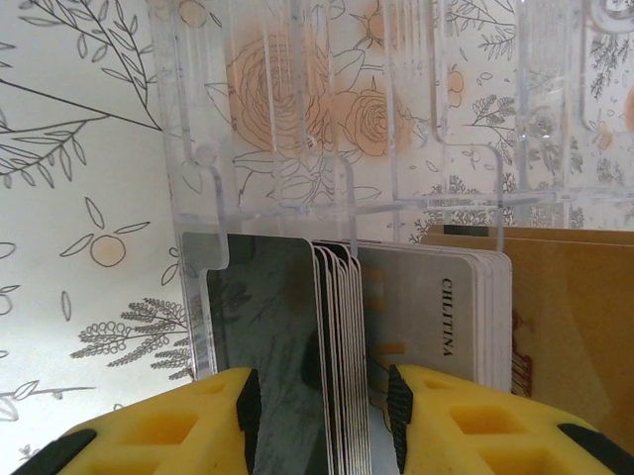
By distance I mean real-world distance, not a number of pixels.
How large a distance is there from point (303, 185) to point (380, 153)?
0.127ft

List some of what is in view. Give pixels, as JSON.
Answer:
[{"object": "clear box", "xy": [297, 147]}]

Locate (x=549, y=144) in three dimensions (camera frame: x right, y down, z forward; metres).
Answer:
(0.133, -0.054, 0.223)

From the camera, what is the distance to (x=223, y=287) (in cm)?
11.5

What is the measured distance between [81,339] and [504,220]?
197 millimetres

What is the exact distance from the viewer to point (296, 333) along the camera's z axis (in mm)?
90

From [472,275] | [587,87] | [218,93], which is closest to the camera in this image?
[472,275]

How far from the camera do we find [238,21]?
0.126 m

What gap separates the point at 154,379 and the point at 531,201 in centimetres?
20.8

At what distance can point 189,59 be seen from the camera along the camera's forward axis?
0.119 meters

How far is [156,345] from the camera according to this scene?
12.1 centimetres

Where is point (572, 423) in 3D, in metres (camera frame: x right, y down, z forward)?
(0.042, 0.031, 0.063)

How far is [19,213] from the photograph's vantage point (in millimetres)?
101

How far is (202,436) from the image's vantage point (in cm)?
6.1

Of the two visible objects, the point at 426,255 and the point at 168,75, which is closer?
the point at 426,255

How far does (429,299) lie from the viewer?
0.085 m

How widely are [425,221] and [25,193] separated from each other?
0.147m

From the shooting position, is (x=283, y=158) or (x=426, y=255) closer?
(x=426, y=255)
